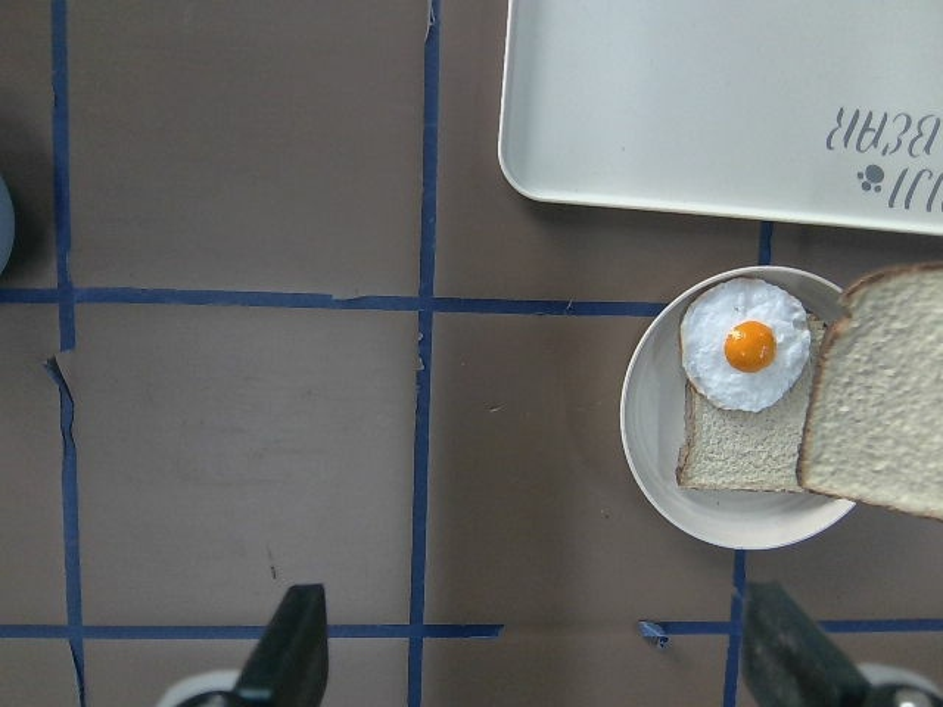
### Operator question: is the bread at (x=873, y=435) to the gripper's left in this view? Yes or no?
No

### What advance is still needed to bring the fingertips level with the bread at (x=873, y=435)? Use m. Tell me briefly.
Looking down the gripper's axis, the fingertips are behind the bread at (x=873, y=435) by 0.182 m.

